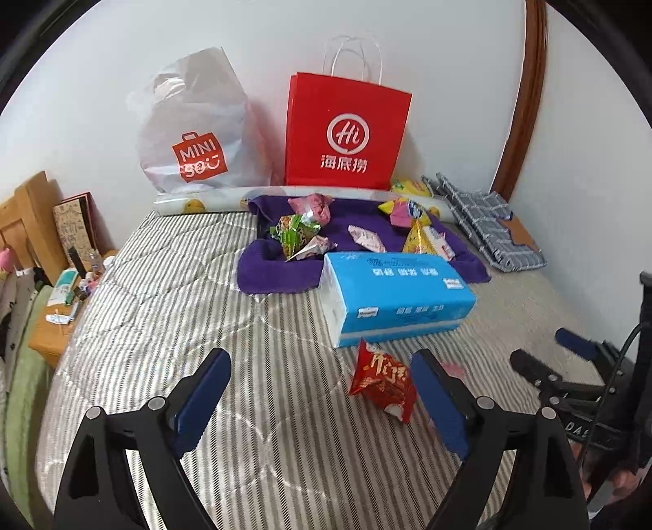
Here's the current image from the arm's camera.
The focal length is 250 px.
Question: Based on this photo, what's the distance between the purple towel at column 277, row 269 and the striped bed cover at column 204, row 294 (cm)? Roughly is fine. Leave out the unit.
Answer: 9

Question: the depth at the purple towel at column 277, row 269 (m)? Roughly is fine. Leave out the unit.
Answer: 0.27

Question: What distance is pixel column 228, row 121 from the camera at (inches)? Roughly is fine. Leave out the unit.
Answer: 13

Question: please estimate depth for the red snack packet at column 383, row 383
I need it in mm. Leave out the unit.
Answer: 180

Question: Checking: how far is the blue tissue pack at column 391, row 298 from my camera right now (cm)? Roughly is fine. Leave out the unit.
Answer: 22

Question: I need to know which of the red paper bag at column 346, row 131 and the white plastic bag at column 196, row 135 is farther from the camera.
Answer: red paper bag

